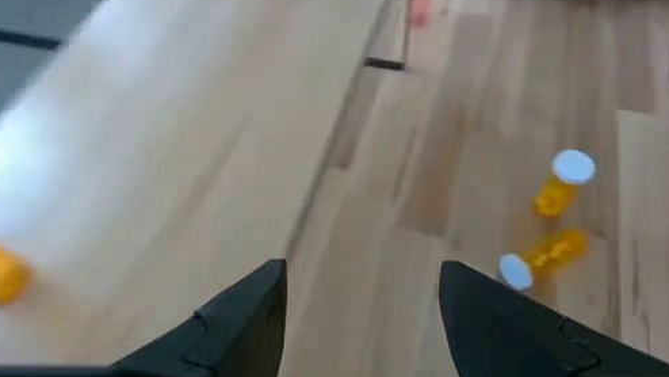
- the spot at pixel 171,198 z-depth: 9 in.
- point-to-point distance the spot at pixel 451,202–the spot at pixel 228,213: 9 in.
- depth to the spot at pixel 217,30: 11 in.
